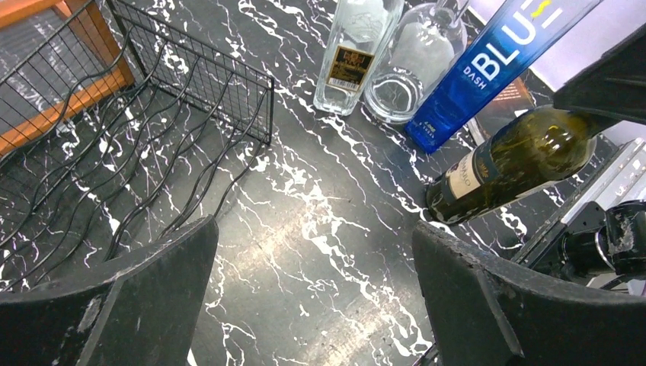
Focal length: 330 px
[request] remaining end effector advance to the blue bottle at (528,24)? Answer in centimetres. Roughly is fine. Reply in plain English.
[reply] The forward distance from the fingertips along the gripper's axis to the blue bottle at (528,24) is 22 cm.
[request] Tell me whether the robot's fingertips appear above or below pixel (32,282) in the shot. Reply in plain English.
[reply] The robot's fingertips appear above pixel (32,282) in the shot.
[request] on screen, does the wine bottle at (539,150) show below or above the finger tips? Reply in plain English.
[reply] In the picture, the wine bottle at (539,150) is above the finger tips.
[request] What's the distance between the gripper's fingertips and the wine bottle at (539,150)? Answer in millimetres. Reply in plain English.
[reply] The wine bottle at (539,150) lies roughly 253 mm from the fingertips.
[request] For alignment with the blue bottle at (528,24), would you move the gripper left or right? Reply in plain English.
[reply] The blue bottle at (528,24) lies to the gripper's right.
